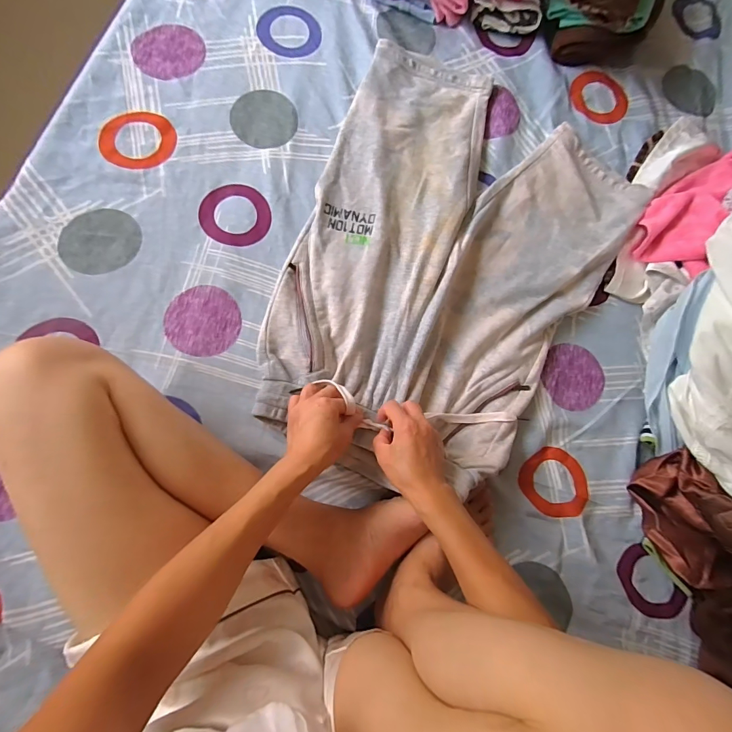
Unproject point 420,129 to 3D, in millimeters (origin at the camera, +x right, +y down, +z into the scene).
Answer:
(80, -344, 561)

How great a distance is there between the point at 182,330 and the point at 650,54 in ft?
2.701

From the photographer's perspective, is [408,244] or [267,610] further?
[408,244]

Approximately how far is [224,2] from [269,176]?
0.947 ft

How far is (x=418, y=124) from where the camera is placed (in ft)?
1.843

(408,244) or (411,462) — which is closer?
(411,462)

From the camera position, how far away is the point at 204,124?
54.1cm

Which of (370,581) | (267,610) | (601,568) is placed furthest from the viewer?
(601,568)

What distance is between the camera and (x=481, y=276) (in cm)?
53.2

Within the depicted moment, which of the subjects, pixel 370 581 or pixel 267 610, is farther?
pixel 370 581

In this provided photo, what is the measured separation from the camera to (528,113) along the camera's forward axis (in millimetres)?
589

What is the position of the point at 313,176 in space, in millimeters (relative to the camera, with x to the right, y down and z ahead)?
(-73, -265, 540)

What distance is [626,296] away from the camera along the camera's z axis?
0.548 m

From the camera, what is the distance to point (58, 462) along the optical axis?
1.053 feet

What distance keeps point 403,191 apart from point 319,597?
0.534 meters

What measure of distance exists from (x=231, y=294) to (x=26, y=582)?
388 millimetres

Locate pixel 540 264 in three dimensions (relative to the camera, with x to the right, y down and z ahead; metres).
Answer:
(0.244, -0.141, 0.537)

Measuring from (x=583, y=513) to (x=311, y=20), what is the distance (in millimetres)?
798

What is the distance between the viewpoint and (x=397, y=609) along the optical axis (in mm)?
389

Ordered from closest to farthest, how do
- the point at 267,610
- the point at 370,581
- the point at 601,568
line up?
the point at 267,610 < the point at 370,581 < the point at 601,568

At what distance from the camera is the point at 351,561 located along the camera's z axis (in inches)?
16.45

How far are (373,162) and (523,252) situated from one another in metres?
0.247

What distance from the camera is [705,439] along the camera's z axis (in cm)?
45.6
